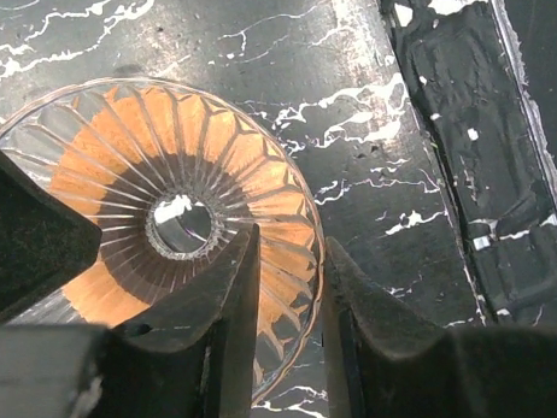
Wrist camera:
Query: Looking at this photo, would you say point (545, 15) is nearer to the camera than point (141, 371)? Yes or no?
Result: no
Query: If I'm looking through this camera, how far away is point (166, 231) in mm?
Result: approximately 184mm
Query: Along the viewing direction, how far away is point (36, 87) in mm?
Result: approximately 317mm
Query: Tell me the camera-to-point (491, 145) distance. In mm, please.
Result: approximately 318mm
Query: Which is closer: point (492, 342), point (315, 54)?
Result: point (492, 342)
